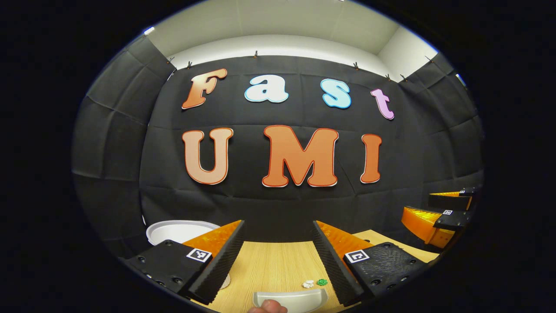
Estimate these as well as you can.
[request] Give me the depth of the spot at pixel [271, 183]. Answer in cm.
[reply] ~31.4 centimetres.
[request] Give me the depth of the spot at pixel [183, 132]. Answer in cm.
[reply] ~31.4 centimetres.
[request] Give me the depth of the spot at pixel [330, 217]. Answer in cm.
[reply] ~32.2 centimetres.
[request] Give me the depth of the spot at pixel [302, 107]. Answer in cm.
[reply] ~33.4 centimetres.
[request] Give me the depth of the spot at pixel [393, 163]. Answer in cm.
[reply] ~33.8 centimetres.
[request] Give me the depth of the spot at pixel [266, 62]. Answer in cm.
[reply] ~37.5 centimetres.
